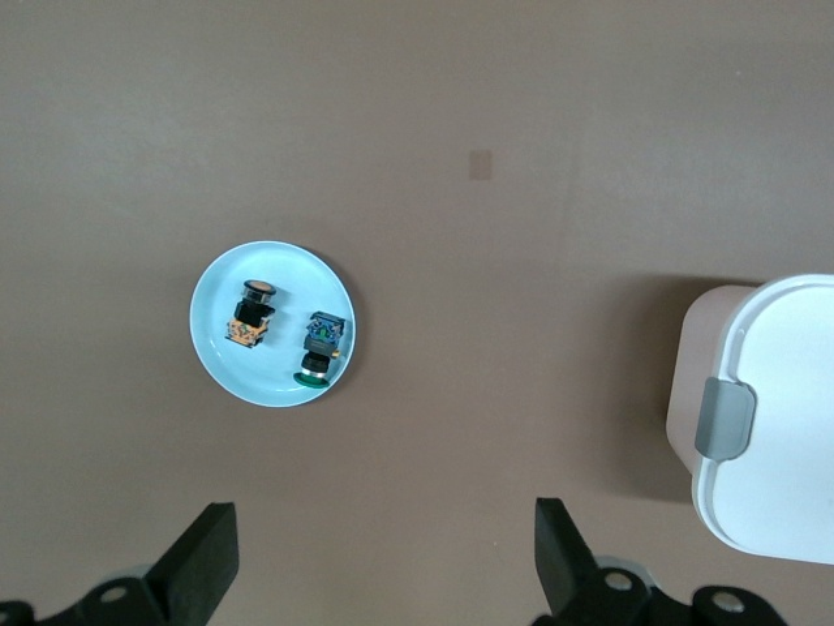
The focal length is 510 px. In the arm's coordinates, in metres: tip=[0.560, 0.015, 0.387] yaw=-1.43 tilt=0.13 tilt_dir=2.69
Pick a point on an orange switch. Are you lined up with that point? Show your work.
Orange switch: at (250, 317)
Going straight down, the gripper lands at: (437, 305)
Gap right in the picture ≈ -0.198 m
Gap up in the picture ≈ -0.006 m
Picture right, in the arm's axes = (cos(yaw), sin(yaw)) = (cos(-1.43), sin(-1.43)) = (0.140, -0.990)
Picture up, in the arm's axes = (-sin(yaw), cos(yaw)) = (0.990, 0.140)
Move = gap right * picture right + gap up * picture up = -0.198 * (0.140, -0.990) + (-0.006) * (0.990, 0.140) = (-0.034, 0.195) m
New position = tip + move = (0.560, 0.015) + (-0.034, 0.195) = (0.526, 0.210) m
Distance to move = sqrt((-0.034)^2 + 0.195^2) = 0.198 m
Lined up (within 0.02 m)? 0.198 >= 0.02, so no
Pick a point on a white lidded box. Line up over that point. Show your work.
White lidded box: at (769, 416)
Going straight down, the gripper lands at: (437, 305)
Gap right in the picture ≈ 0.264 m
Gap up in the picture ≈ -0.063 m
Picture right, in the arm's axes = (cos(yaw), sin(yaw)) = (cos(-1.43), sin(-1.43)) = (0.140, -0.990)
Picture up, in the arm's axes = (-sin(yaw), cos(yaw)) = (0.990, 0.140)
Move = gap right * picture right + gap up * picture up = 0.264 * (0.140, -0.990) + (-0.063) * (0.990, 0.140) = (-0.025, -0.270) m
New position = tip + move = (0.560, 0.015) + (-0.025, -0.270) = (0.535, -0.255) m
Distance to move = sqrt((-0.025)^2 + (-0.270)^2) = 0.271 m
Lined up before the move (within 0.02 m)? 0.271 >= 0.02, so no
